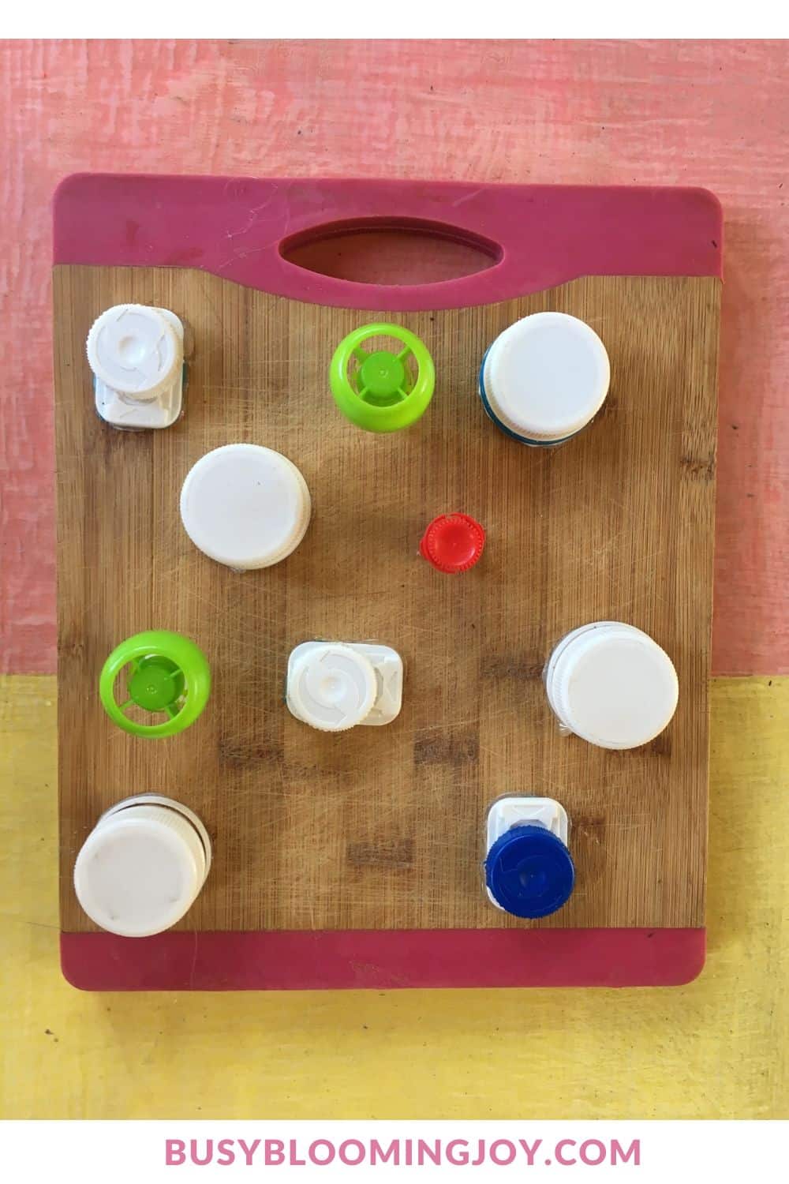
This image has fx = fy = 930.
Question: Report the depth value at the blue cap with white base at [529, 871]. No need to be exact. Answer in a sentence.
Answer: The depth is 36 cm.

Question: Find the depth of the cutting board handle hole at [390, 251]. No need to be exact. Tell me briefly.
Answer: 39 cm from the camera.

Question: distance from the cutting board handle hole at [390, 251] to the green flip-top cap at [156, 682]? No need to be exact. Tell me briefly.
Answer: Somewhere around 20 cm.

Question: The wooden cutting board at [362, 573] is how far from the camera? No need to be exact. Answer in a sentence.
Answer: That's 38 cm.

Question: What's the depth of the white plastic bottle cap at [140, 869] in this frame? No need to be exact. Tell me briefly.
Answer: Looks like 35 cm.

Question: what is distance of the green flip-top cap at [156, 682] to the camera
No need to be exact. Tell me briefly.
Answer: 34 cm or so.

